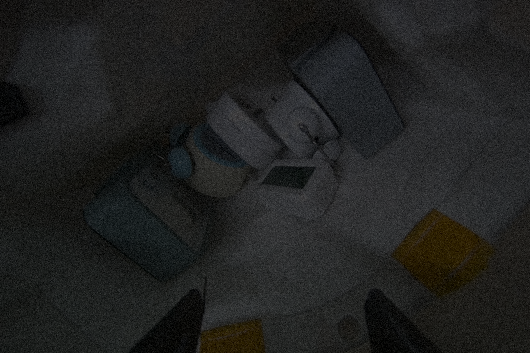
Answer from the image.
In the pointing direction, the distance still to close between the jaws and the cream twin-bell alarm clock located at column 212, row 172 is 15.3 centimetres.
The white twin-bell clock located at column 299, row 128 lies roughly 14.6 centimetres from the fingertips.
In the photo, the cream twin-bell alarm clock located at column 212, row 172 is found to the left of the gripper.
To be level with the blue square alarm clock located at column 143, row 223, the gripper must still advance 7.8 centimetres.
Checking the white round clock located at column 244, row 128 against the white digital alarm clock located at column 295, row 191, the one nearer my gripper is the white digital alarm clock.
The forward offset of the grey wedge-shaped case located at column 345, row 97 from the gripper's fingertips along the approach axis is 10.8 centimetres.
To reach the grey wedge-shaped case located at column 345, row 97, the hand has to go right.
